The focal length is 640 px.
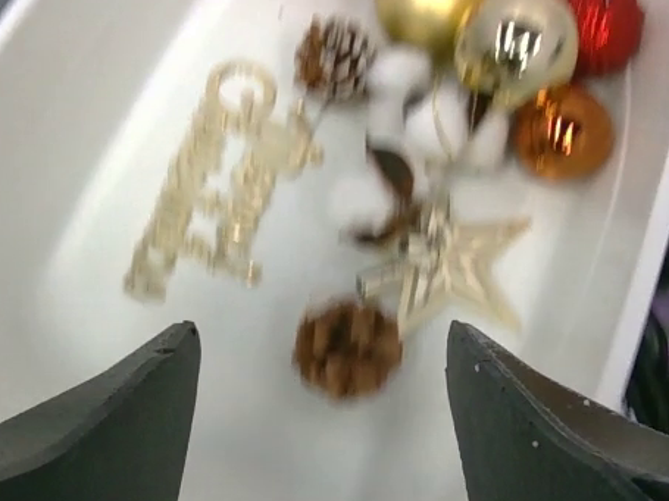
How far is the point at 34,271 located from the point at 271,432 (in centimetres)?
13.8

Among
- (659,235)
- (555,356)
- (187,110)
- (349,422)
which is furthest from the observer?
(187,110)

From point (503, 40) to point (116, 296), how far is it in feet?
0.702

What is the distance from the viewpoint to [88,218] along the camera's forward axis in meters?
0.318

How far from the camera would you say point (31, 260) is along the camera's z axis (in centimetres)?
30.1

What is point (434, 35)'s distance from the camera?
31.4 centimetres

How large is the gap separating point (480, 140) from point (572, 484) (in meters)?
0.242

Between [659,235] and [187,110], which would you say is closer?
[659,235]

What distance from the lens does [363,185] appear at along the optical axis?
289 millimetres

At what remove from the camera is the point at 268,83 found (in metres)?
0.345

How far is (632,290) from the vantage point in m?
0.228

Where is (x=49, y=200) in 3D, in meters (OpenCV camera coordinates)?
(-0.138, -0.024, 0.305)

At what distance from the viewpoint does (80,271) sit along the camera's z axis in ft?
1.009

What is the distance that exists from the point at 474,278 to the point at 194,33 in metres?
0.206

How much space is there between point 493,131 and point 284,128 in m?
0.107

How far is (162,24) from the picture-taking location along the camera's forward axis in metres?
0.346

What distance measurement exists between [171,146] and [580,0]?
21.5cm

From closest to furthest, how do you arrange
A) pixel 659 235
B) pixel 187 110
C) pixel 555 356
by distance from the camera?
pixel 659 235 → pixel 555 356 → pixel 187 110

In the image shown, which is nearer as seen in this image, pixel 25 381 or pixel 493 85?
pixel 25 381

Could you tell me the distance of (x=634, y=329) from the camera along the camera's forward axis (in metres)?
0.222

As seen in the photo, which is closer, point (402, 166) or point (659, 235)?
point (659, 235)

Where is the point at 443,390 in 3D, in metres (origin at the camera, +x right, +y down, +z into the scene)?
(0.049, 0.063, 0.287)

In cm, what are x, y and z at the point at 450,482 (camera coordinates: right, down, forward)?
(4.8, 9.6, 26.1)
